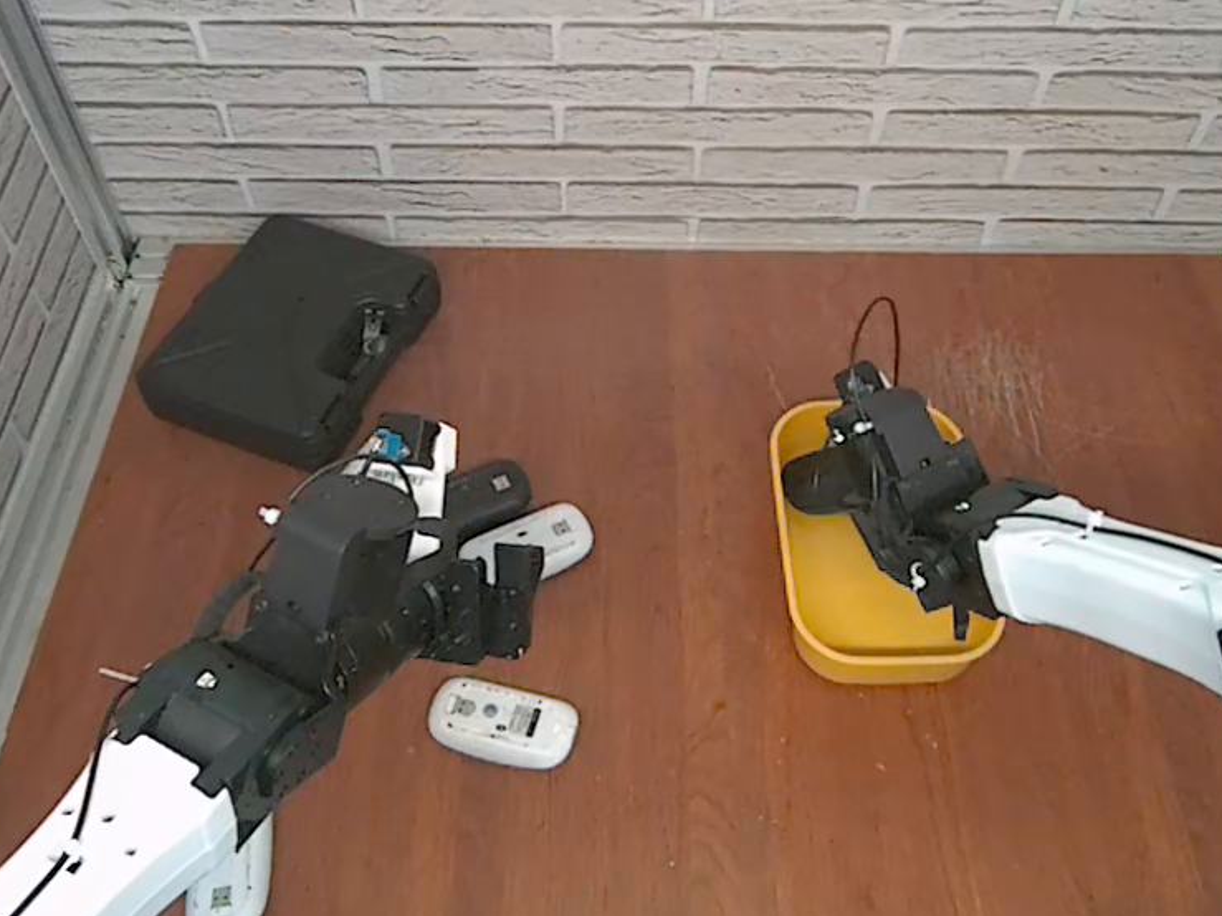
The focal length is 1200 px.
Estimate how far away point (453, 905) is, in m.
0.837
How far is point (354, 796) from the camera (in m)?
0.882
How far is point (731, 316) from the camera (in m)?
1.187
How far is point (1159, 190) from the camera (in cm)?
121.6
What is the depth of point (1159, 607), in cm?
56.7
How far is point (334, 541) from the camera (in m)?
0.572
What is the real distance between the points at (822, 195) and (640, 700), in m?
0.554
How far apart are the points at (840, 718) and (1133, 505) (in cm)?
33.7
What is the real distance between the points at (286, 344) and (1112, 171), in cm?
81.8
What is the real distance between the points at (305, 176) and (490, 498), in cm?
41.0
